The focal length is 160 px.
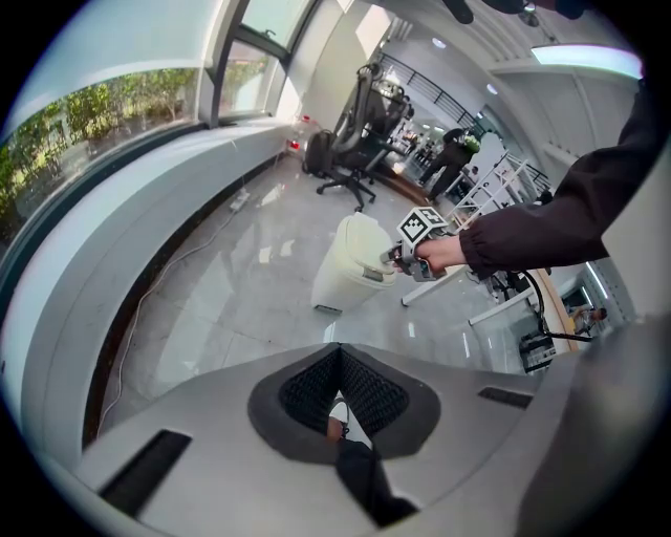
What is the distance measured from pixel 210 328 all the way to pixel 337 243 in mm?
595

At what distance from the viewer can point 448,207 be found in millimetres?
2865

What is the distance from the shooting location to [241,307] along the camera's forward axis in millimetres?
607

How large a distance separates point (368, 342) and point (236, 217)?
1.02 m

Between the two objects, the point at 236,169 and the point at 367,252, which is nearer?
the point at 367,252

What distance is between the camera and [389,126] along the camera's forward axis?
4.069 ft

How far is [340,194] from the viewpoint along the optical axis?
146.0cm

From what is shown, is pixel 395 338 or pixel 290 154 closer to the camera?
pixel 395 338

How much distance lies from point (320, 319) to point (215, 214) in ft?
2.81

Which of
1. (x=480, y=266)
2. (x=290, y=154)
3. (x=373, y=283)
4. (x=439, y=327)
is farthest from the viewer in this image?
(x=290, y=154)

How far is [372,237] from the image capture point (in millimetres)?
537

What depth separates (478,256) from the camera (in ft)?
0.83

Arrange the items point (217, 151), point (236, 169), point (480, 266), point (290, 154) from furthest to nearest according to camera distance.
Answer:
point (290, 154) > point (236, 169) > point (217, 151) > point (480, 266)

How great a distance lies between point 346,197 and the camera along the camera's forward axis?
4.838 feet

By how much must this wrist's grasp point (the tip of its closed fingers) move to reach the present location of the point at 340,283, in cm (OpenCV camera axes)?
(0.3, 0.2, 38.4)

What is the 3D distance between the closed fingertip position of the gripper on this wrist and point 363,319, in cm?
75.0

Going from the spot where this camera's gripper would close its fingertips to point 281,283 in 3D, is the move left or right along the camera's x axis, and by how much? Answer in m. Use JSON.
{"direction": "left", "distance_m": 0.275}

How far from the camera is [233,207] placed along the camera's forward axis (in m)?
0.84

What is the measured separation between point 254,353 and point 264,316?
0.16m

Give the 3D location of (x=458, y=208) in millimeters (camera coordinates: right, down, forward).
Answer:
(2656, -1265, 2848)

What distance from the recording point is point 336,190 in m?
1.48

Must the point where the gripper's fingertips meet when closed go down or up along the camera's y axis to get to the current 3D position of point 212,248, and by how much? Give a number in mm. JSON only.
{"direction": "up", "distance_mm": 145}

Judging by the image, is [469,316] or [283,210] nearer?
[283,210]

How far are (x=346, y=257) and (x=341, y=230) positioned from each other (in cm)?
12.0

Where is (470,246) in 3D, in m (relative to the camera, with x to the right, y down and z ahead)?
(0.270, -0.039, 0.264)

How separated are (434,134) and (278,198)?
17.725 ft

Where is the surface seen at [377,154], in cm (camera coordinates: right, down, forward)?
(30.5, -82.7, 101.5)
